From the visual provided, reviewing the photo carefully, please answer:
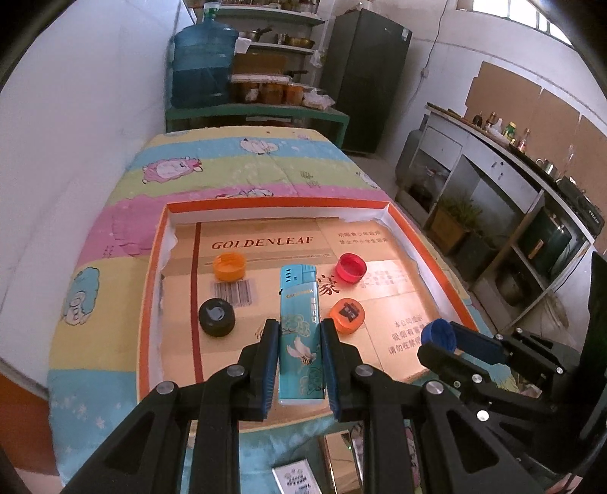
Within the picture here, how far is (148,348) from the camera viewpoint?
13.5 cm

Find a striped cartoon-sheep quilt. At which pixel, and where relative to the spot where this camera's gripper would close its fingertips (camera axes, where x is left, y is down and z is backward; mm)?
[213,167], offset (154, -207, -234)

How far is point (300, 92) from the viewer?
2.765ft

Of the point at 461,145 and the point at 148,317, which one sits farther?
the point at 461,145

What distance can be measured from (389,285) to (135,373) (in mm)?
258

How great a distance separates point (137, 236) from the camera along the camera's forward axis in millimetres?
229

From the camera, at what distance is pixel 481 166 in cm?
84.7

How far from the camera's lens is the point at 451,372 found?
0.108 meters

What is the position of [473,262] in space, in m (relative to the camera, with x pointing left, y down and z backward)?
(-0.945, -0.018, -1.020)

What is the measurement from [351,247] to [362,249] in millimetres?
14

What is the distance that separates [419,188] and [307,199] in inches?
56.96

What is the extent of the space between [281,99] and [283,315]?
3.452ft

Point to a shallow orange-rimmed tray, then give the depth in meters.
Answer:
[149, 288], 0.160 meters

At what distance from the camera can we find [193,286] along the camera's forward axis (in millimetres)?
193

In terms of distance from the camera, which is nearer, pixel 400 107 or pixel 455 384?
pixel 455 384

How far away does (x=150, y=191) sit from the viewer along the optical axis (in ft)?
0.964

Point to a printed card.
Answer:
(295, 478)

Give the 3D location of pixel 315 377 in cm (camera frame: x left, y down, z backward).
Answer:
(-0.7, 5.5, -10.6)

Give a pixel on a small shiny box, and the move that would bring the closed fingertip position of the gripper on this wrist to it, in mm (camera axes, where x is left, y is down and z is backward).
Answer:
[342, 459], offset (-27, 93, 18)

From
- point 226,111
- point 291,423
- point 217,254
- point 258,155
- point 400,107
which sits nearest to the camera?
point 291,423

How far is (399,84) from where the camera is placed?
1620 mm
